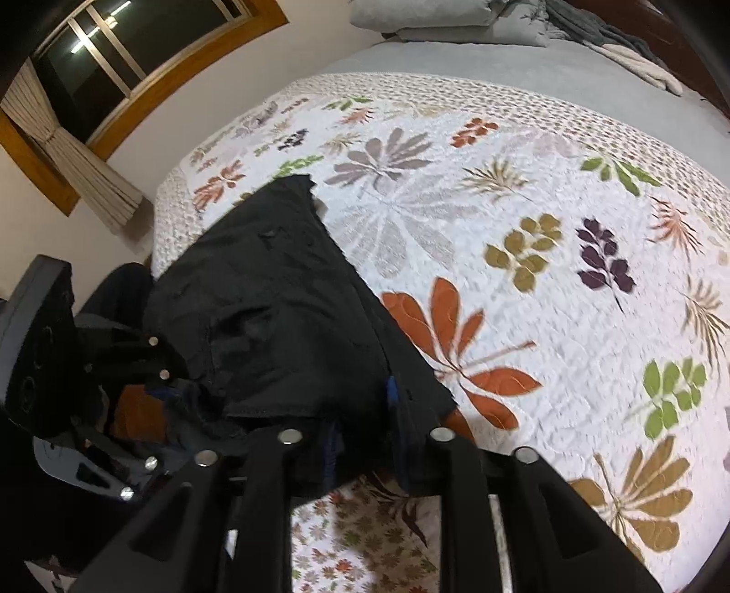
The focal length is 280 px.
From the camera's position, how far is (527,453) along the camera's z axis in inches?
2.53

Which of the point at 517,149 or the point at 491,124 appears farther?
the point at 491,124

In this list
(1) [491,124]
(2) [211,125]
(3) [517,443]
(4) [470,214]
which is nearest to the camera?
(3) [517,443]

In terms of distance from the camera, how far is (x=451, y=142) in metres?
0.355

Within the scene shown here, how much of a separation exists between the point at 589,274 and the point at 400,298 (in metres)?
0.174

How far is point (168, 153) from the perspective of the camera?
1056 mm

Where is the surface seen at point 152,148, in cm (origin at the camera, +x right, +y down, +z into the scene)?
(-112.2, -85.8, 97.6)

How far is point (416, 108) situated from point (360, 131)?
0.125m

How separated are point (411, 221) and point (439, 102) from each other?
366mm

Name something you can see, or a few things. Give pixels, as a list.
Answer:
- tied curtain (91, 173)
- pants (273, 297)

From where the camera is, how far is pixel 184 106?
0.952 meters

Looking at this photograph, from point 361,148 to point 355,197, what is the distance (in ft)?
0.520

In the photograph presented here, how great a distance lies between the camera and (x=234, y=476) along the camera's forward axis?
0.211 ft

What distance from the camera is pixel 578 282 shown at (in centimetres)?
18.2

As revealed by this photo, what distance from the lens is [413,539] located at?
14.1cm

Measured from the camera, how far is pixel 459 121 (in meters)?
0.377

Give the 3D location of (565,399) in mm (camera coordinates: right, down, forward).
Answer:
(141, 63, 150)

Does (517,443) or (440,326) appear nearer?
(517,443)
